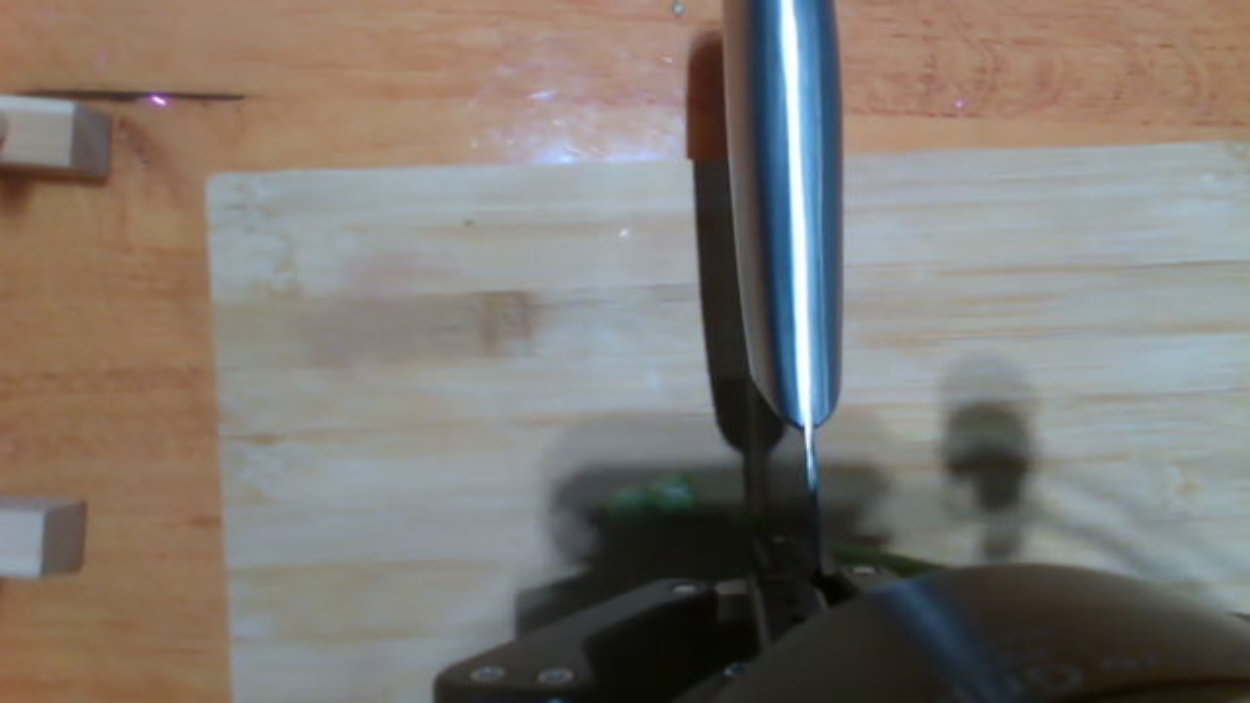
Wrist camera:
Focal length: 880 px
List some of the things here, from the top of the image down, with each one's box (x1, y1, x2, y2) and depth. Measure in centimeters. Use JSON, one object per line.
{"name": "wooden block", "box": [0, 96, 111, 180], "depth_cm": 24.6}
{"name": "wooden cutting board", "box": [209, 145, 1250, 703], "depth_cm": 25.3}
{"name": "wooden block", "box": [0, 496, 86, 578], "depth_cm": 24.5}

